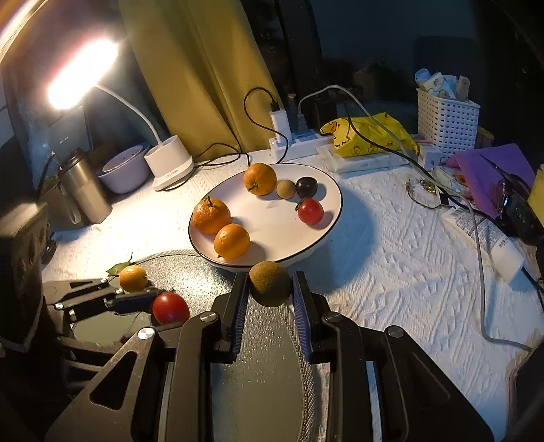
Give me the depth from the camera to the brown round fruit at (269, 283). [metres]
approximately 0.112 metres
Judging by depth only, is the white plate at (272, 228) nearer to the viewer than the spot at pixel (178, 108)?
yes
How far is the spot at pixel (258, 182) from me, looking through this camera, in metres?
approximately 0.262 metres
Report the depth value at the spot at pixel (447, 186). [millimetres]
approximately 199 millimetres
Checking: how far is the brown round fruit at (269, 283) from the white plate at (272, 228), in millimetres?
approximately 127 millimetres
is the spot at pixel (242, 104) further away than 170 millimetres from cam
yes
